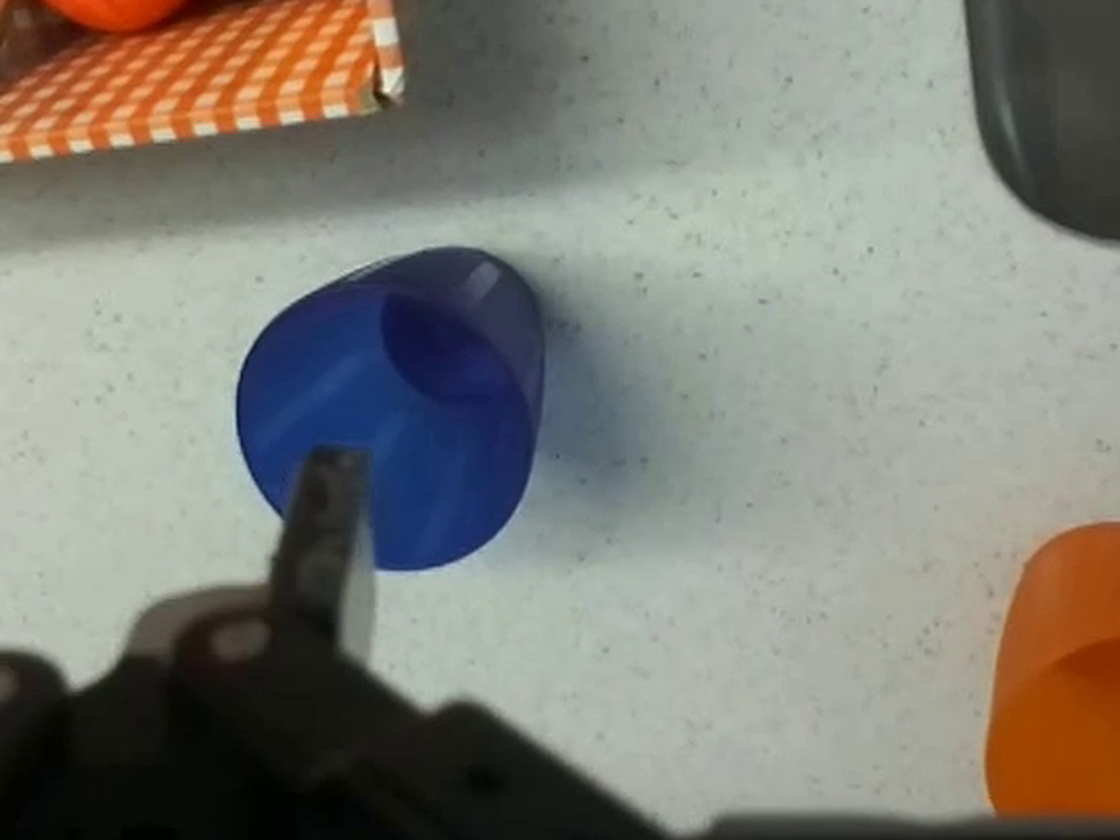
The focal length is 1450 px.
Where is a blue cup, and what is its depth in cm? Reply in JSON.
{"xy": [395, 363], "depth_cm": 42.7}
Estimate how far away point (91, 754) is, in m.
0.110
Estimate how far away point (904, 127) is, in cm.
38.3
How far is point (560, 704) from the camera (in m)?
0.469
